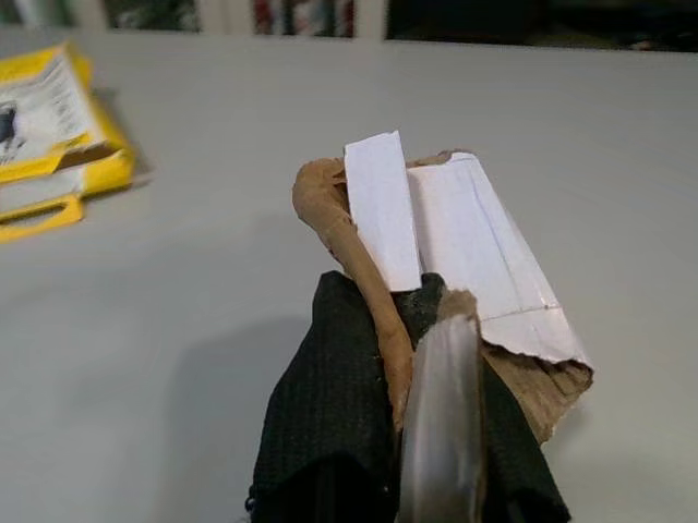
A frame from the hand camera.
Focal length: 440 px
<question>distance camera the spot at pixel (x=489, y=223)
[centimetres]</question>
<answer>Estimated at 13 centimetres.</answer>
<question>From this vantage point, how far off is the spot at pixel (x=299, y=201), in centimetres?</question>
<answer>I'd estimate 12 centimetres.</answer>
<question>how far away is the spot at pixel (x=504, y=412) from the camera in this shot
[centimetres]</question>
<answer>6 centimetres.</answer>
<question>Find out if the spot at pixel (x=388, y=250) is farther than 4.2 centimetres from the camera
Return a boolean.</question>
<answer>true</answer>
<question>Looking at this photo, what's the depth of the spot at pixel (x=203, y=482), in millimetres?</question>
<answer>The depth is 121 millimetres.</answer>
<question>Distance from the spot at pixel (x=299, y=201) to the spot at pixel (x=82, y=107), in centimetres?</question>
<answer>Around 22 centimetres.</answer>
